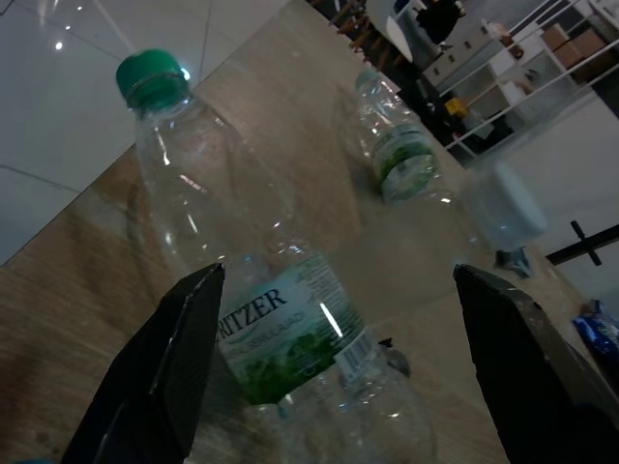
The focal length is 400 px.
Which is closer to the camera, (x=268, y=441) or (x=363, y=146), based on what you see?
(x=268, y=441)

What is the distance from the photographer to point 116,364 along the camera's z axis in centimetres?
7.0

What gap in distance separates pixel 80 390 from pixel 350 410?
0.342ft

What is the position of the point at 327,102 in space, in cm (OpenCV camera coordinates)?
(1.8, -14.6, 45.4)

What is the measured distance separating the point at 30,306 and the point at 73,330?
1.7 centimetres

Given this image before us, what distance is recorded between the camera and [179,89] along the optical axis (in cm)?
19.1

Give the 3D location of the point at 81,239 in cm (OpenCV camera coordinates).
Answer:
(-10.2, 0.4, 17.5)

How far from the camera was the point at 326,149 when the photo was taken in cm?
39.3

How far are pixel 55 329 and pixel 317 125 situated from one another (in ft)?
1.036

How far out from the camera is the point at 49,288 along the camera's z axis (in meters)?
0.155

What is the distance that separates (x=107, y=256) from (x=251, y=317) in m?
0.073

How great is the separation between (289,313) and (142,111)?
5.01 inches

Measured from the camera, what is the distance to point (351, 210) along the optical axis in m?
0.363

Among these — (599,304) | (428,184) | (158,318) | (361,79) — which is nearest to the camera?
(158,318)

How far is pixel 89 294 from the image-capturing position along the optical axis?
0.163m

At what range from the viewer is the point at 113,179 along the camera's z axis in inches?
7.84

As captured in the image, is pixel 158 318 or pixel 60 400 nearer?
pixel 158 318

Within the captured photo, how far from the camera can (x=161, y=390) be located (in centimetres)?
6.5

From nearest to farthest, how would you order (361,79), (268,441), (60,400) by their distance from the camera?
(60,400) < (268,441) < (361,79)

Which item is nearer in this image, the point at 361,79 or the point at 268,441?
the point at 268,441

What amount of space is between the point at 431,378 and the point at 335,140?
0.247 m

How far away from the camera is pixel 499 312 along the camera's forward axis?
0.085m

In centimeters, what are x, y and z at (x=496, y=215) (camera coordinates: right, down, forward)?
(8.8, -0.7, 18.7)
